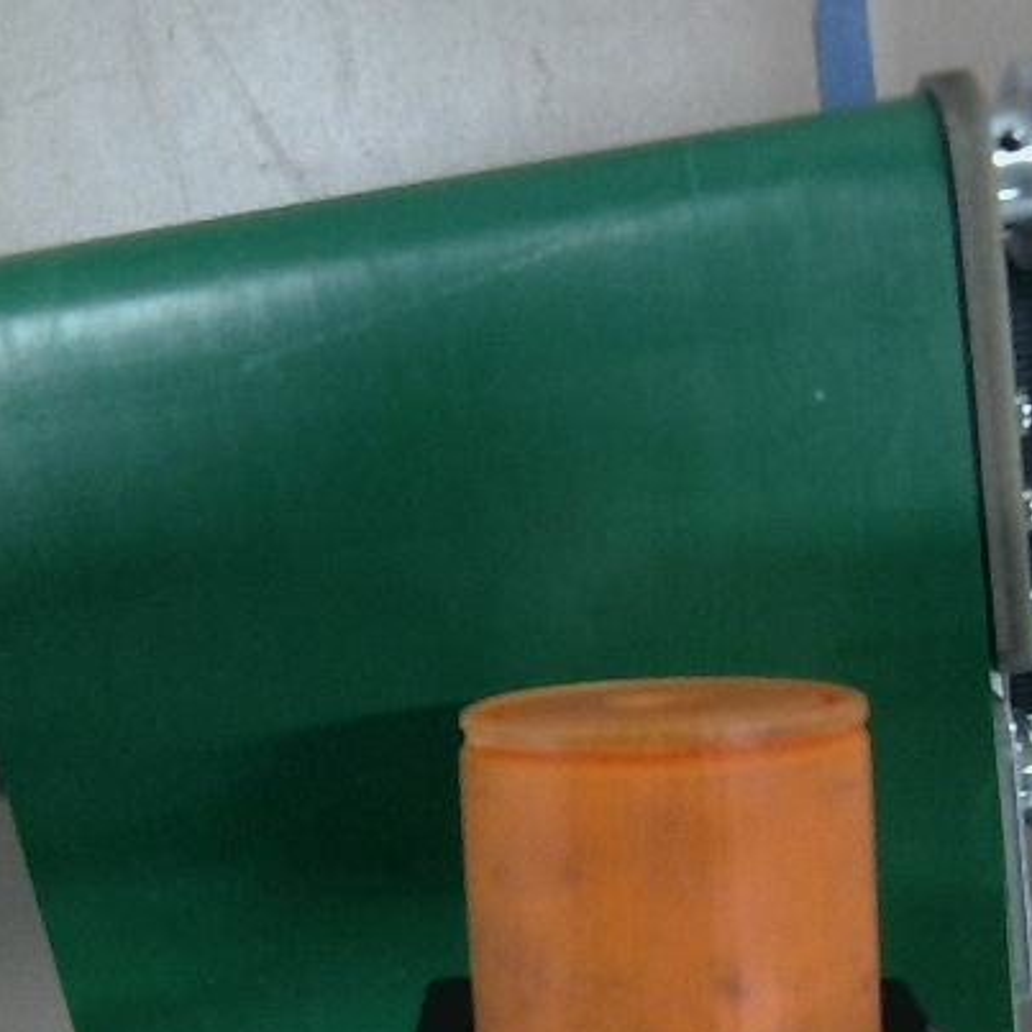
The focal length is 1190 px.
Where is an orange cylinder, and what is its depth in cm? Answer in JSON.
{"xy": [672, 830], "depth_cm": 11.9}
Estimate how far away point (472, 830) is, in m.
0.13
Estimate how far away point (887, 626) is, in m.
0.17
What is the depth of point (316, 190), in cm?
22.9
